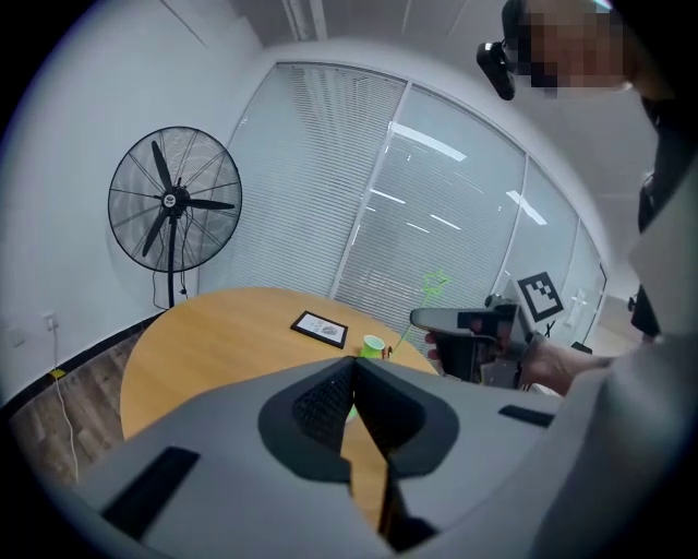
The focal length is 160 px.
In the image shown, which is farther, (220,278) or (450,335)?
(220,278)

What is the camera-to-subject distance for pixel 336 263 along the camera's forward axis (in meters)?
1.016

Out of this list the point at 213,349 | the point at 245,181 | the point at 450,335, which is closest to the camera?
the point at 450,335

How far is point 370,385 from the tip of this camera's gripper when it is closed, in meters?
0.027

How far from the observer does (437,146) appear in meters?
0.839

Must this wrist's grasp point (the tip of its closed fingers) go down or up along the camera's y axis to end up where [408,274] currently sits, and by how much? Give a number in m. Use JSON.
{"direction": "up", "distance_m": 0.075}

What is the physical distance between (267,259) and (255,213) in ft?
1.039

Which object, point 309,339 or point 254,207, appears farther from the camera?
point 254,207

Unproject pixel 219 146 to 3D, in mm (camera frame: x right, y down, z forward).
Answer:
(-689, -688, 585)

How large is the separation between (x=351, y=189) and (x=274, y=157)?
0.565m

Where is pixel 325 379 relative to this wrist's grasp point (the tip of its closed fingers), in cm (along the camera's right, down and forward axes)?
(-2.1, -0.4, -3.7)

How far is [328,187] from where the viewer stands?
92.0cm

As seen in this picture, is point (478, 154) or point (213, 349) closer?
point (213, 349)

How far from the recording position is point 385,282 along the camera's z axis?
3.396 ft

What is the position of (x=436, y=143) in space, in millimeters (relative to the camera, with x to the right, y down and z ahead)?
(564, -888, 835)

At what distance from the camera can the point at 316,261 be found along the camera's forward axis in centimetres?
101.6

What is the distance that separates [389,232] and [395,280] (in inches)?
11.96

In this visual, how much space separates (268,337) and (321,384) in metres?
0.489

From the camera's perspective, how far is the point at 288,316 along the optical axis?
2.068 feet

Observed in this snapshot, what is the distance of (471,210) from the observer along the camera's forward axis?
0.917 m

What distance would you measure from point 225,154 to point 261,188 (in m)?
0.317

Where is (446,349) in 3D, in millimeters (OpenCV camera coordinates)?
(127, 96, 192)

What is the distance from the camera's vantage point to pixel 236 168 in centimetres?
69.0

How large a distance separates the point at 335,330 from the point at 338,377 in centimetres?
58.2

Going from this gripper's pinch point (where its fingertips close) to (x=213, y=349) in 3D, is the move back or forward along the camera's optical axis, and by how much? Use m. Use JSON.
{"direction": "forward", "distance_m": 0.218}

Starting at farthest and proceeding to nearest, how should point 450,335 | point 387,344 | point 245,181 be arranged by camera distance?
point 245,181 → point 387,344 → point 450,335

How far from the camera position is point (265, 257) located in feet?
3.330
